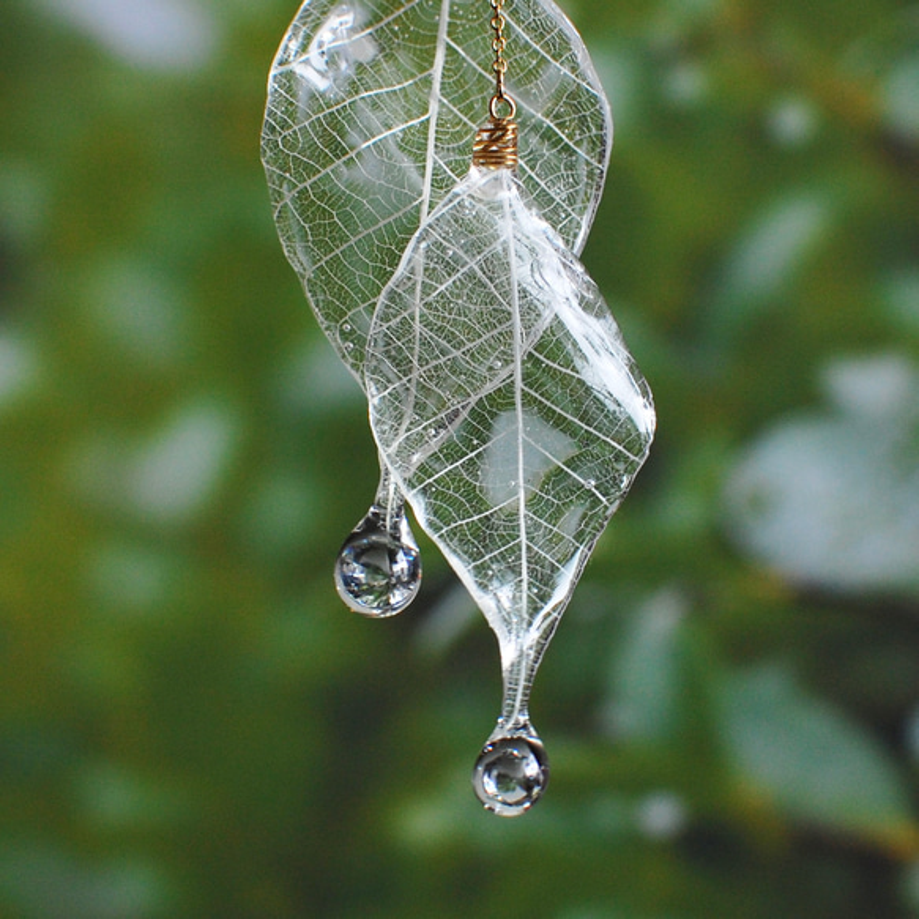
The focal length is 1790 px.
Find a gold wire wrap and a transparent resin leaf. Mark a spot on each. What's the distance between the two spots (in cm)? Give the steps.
Gold wire wrap: at (497, 144), depth ≈ 14.5 cm
Transparent resin leaf: at (503, 410), depth ≈ 14.5 cm
Offset in the image plane ≈ 2.2 cm
Depth offset = 14.5 - 14.5 = 0.0 cm
Total distance = √(offset in the image plane² + depth offset²) = √(2.2² + 0.0²) = 2.2 cm
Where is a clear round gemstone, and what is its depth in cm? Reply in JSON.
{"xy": [379, 566], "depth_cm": 15.2}
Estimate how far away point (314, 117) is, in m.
0.154
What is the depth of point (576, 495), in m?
0.144
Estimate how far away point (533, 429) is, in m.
0.144
